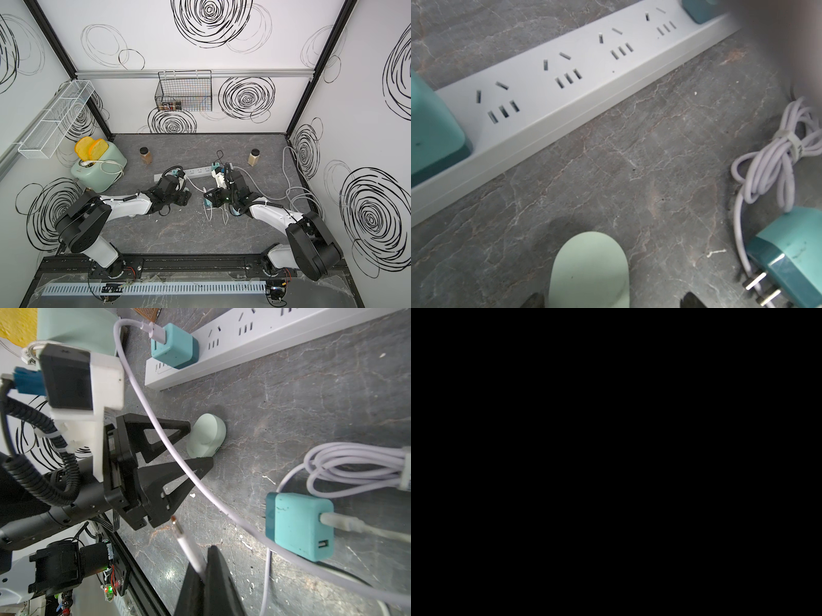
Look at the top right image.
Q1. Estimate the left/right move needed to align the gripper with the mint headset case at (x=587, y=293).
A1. About 0.011 meters to the left, I think.

